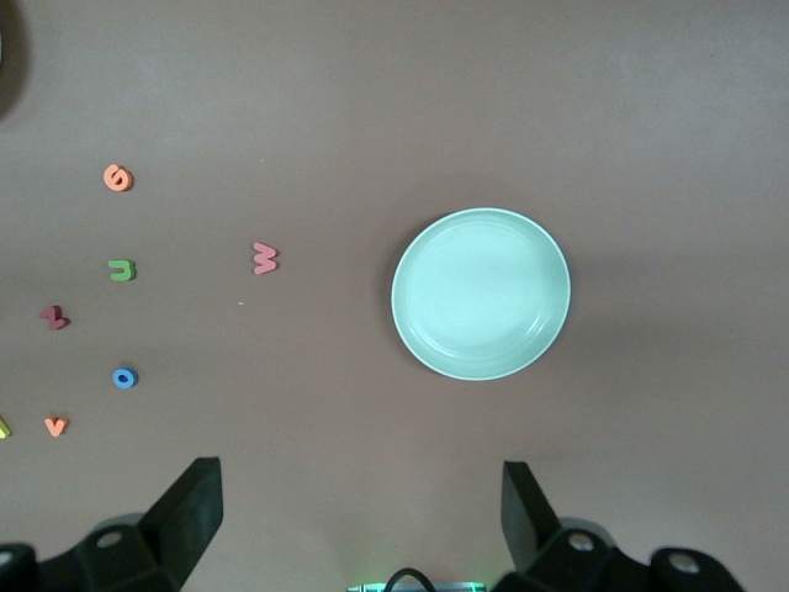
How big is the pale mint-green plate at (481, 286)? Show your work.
Real span ≈ 19.7 cm
Opposite edges: (392, 294), (570, 294)
Apparent span = 570 - 392 = 178 px
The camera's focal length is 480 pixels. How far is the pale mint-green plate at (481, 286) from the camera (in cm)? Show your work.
Depth = focal length * real span / apparent span = 480 * 19.7 / 178 = 53.1 cm
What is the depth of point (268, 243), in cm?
53.2
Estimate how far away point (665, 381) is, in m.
0.585
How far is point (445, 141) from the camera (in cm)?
50.5
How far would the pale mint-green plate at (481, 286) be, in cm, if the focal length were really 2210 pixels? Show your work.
Depth = focal length * real span / apparent span = 2210 * 19.7 / 178 = 244.6 cm
